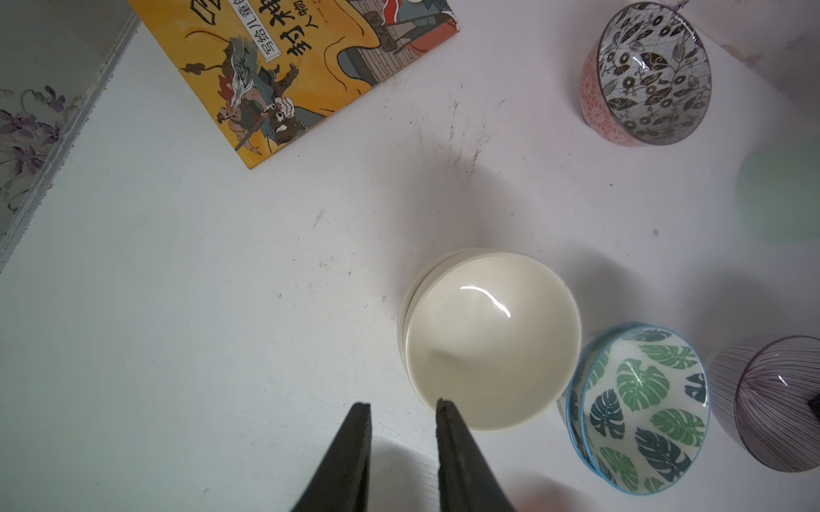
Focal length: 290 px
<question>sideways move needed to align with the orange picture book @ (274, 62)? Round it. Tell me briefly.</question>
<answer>I'd say 11 cm left.</answer>
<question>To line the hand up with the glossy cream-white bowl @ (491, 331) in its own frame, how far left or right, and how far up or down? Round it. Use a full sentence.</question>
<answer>It's 7 cm right and 7 cm down in the gripper's frame.</answer>
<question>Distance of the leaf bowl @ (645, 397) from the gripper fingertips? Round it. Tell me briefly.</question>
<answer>It measures 29 cm.</answer>
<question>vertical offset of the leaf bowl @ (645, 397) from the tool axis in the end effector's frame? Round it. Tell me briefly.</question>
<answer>Shift 14 cm down.</answer>
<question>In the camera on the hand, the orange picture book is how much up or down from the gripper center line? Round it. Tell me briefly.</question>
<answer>11 cm up in the tool frame.</answer>
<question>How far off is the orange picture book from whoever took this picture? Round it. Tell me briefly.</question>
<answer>Roughly 24 cm.</answer>
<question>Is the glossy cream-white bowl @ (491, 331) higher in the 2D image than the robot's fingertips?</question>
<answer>Yes.</answer>
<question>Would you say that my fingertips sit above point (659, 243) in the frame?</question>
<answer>No.</answer>
